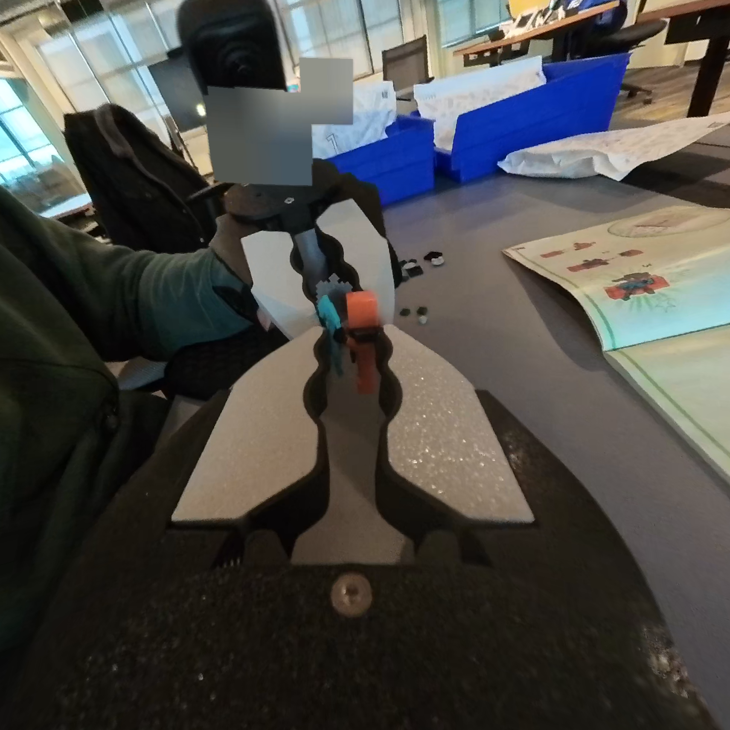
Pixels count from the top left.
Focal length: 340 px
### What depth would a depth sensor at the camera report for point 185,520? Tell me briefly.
Estimated at 2.5in.

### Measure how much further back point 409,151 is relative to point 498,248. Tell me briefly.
Point 409,151 is farther by 5.9in.

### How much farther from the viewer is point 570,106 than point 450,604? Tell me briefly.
Point 570,106 sits 19.4in further back.

